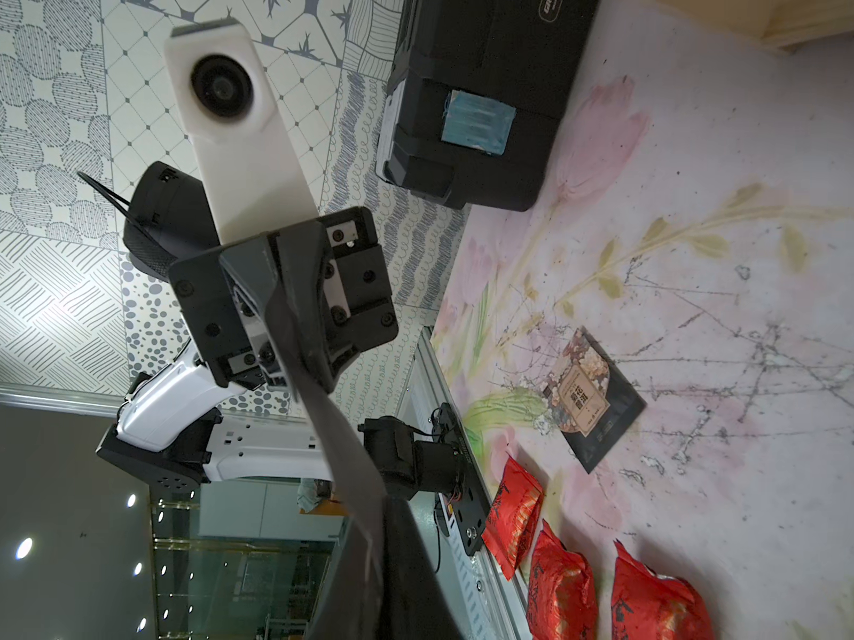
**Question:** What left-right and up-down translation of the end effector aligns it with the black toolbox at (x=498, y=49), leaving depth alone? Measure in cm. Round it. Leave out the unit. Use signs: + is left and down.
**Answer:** [-12, -15]

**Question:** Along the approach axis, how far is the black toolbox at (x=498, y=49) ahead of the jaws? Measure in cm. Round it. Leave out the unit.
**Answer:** 37

